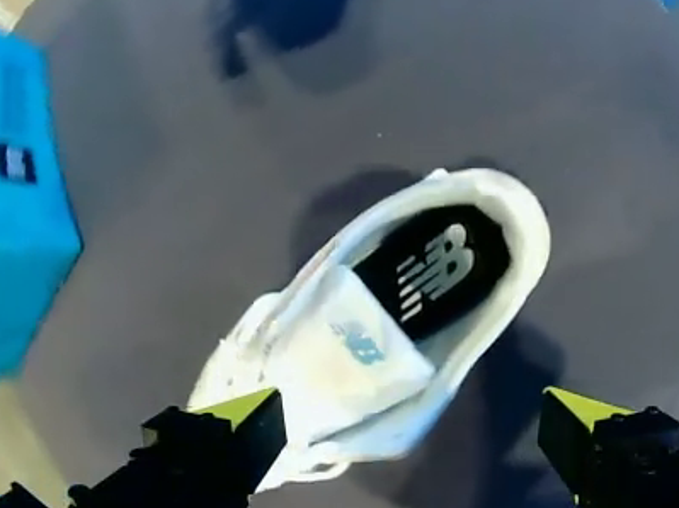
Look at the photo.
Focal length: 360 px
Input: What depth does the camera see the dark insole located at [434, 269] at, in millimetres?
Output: The dark insole located at [434, 269] sits about 196 mm away.
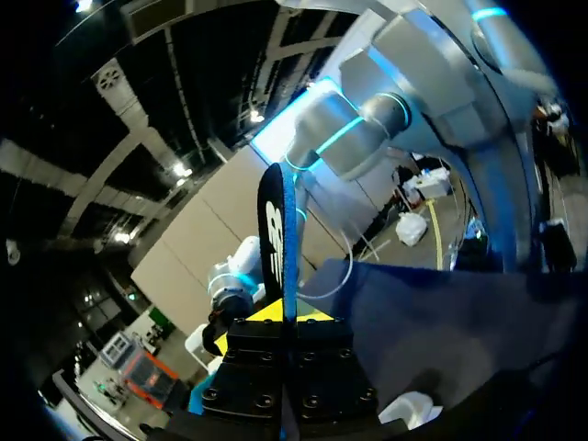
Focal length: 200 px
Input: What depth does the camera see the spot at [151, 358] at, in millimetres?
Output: The spot at [151, 358] sits about 1787 mm away.
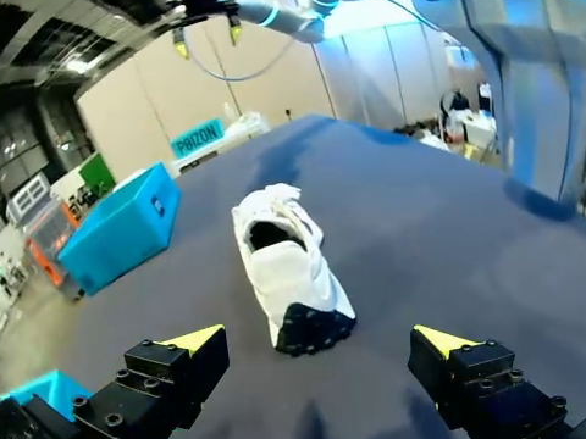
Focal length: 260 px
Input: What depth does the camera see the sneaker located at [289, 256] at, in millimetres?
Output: The sneaker located at [289, 256] sits about 189 mm away.
